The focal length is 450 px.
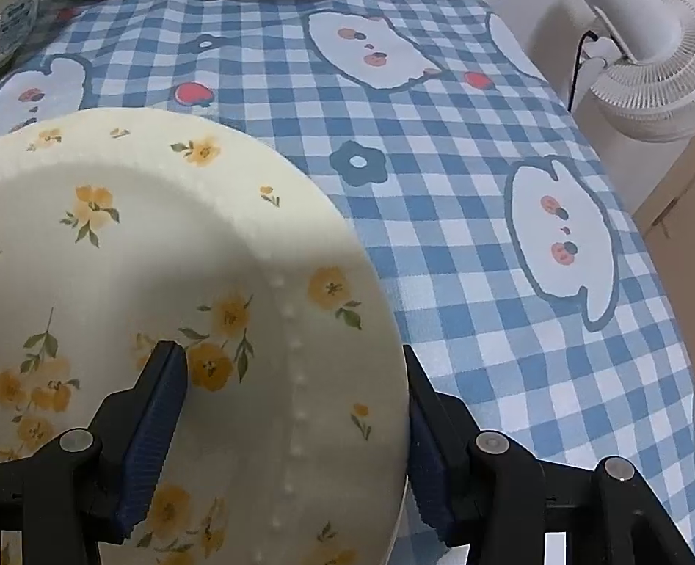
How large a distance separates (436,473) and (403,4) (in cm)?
37.1

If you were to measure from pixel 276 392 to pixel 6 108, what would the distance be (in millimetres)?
250

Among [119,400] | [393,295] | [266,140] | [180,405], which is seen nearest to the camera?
[119,400]

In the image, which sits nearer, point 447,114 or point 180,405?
point 180,405

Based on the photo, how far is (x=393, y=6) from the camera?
1.064ft

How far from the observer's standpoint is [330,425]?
0.094 metres

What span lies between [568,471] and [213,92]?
24.2 cm

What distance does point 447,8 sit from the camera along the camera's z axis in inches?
13.31

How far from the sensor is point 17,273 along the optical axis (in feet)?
0.422

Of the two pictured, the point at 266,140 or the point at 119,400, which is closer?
the point at 119,400

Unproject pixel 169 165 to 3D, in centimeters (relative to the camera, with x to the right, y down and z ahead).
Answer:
(-5.4, -3.6, 12.8)

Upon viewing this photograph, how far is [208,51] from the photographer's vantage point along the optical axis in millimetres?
251

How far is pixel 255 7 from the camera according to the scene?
292 millimetres

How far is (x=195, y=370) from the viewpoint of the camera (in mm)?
119

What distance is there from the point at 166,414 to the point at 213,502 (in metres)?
0.026

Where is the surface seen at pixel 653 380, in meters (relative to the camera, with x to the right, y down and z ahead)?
(0.156, 0.052, 0.187)

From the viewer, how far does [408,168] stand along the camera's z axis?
22.5cm

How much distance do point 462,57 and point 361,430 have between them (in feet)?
0.971

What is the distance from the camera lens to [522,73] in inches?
11.81

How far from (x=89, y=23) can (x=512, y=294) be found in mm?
335

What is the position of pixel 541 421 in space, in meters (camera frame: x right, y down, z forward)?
(0.081, 0.058, 0.169)

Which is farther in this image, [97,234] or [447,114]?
[447,114]

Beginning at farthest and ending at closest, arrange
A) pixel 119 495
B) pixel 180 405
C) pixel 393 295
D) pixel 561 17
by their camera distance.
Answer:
pixel 561 17
pixel 393 295
pixel 180 405
pixel 119 495
